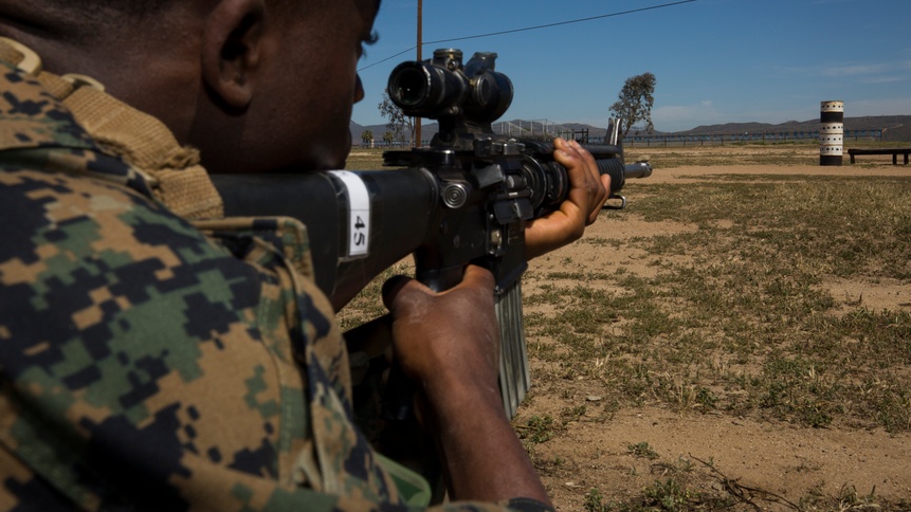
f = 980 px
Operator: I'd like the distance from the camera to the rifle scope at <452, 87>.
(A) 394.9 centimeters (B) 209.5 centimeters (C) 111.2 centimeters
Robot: C
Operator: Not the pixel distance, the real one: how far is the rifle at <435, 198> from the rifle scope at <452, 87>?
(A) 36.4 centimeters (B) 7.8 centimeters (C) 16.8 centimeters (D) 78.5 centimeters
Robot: C
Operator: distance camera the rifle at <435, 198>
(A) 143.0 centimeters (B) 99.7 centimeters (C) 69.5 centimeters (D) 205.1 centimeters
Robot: B
